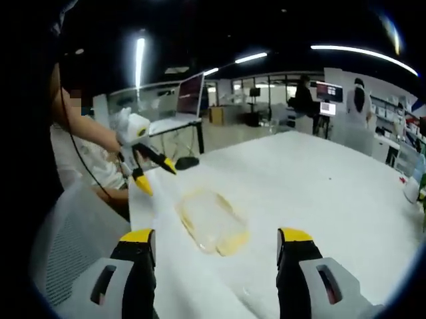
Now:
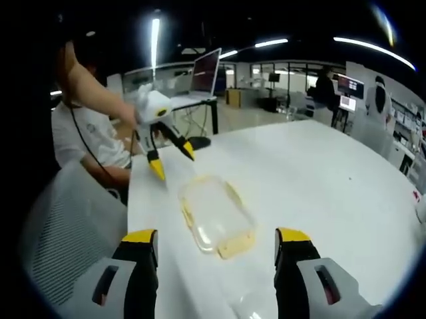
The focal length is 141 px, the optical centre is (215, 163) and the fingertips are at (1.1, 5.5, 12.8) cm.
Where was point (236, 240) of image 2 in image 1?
[232, 241]
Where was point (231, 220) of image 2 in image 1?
[226, 224]
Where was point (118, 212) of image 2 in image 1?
[122, 226]
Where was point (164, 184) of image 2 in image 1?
[162, 200]
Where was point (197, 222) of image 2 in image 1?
[196, 228]
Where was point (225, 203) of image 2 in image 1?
[219, 211]
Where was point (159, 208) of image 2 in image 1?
[160, 220]
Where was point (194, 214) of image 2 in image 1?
[193, 222]
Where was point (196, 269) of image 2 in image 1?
[200, 267]
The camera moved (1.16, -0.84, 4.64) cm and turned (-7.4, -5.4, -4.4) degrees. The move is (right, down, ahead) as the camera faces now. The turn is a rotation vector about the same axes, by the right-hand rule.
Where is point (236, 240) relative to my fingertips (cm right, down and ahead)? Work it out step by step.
In image 1: (232, 241)
Lens distortion: noticeable, but triangulation still works here
Corrected for the turn = (232, 241) rotated by (7.4, 5.4, 4.4) degrees = (239, 221)
Disparity in y = 221 - 240 = -19 px
Pixels from centre = 221 - 163 = 58 px
Depth = (focal length * move down - pixels from centre * move ahead) / disparity = (141 * (-0.84) - 58 * 4.64) / (-19) = (-118.44 - 269.12) / (-19) = -387.56 / (-19) = 20.4 cm
Right of the camera ≈ 3.4 cm
Down from the camera ≈ 12.6 cm
Offset = (right, down, depth) - fingertips = (3.4, 12.6, 20.4) - (1.1, 5.5, 12.8) = (2.3, 7.1, 7.6) cm
Between the fingers? no
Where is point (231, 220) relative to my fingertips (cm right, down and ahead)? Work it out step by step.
In image 1: (226, 224)
Lens distortion: too large to triangulate
Depth by eye ≈ 24.1 cm
Right of the camera ≈ 3.0 cm
Down from the camera ≈ 10.3 cm
Offset = (right, down, depth) - fingertips = (3.0, 10.3, 24.1) - (1.1, 5.5, 12.8) = (1.9, 4.8, 11.3) cm
Between the fingers? no
